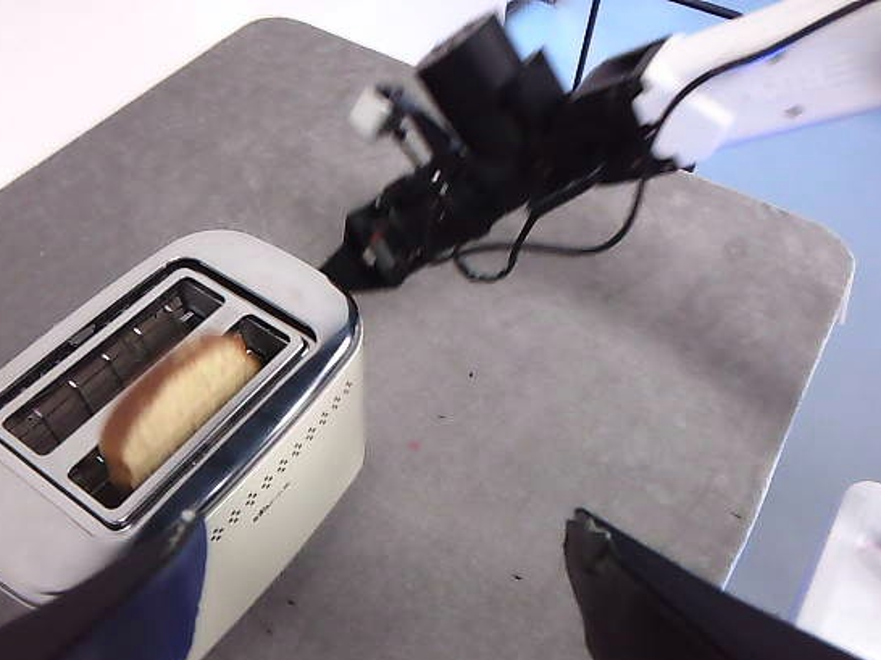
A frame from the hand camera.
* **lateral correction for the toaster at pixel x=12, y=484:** left
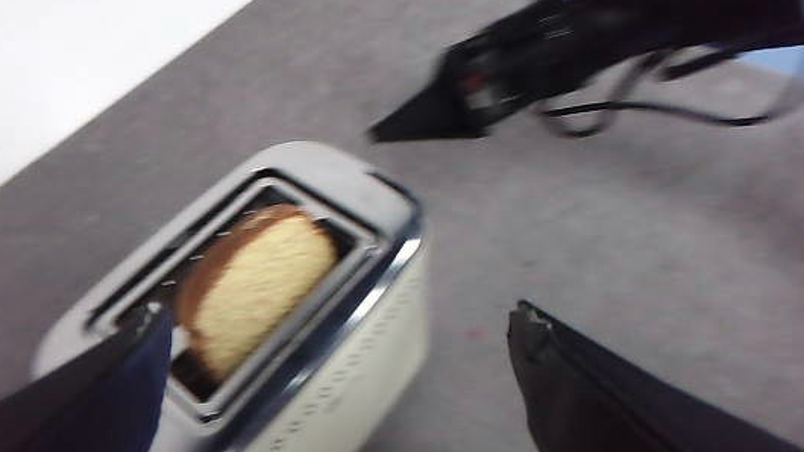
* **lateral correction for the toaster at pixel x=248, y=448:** left
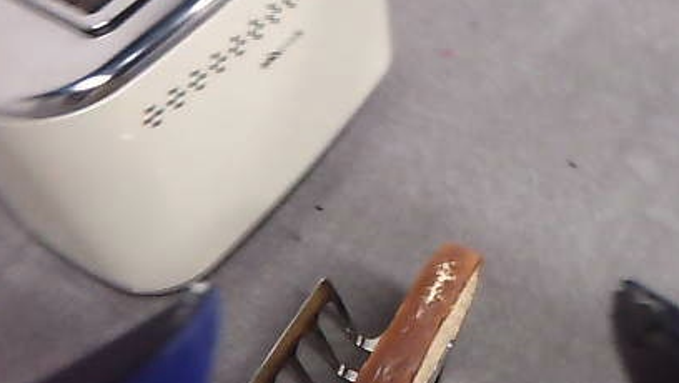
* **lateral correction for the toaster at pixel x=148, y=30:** left
